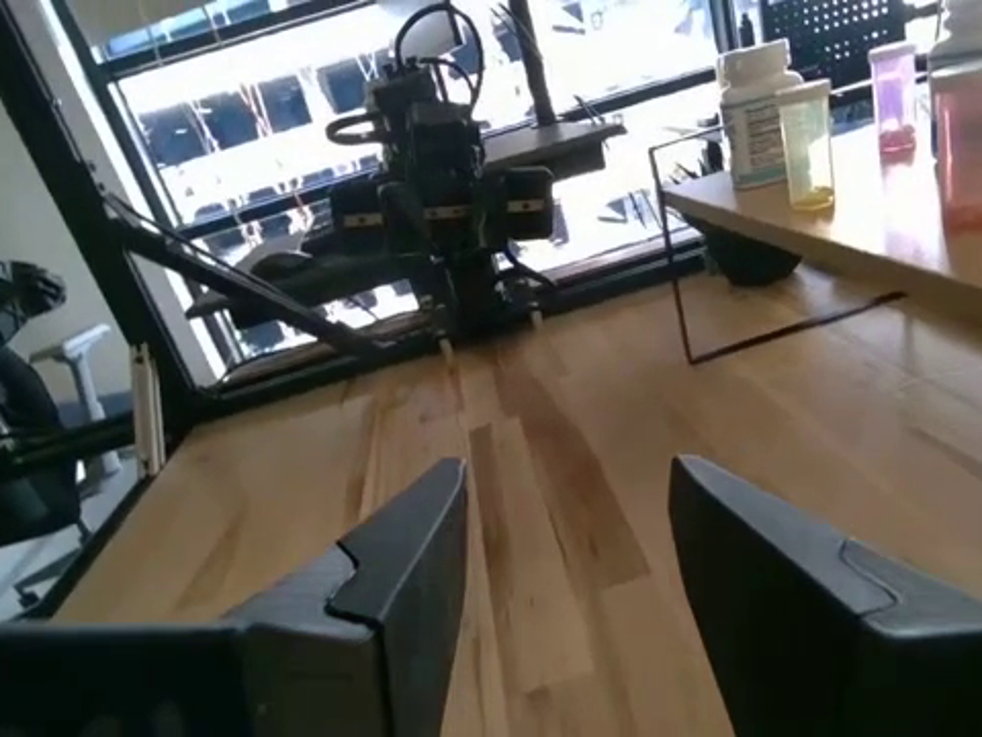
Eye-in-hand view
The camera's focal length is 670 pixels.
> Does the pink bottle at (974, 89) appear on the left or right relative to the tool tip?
right
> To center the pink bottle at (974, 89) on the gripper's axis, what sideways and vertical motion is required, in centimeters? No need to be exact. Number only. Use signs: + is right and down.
[16, -7]
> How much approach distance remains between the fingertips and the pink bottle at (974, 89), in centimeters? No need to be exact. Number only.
17
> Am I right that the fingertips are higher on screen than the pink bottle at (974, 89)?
no
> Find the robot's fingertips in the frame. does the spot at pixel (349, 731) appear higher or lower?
lower
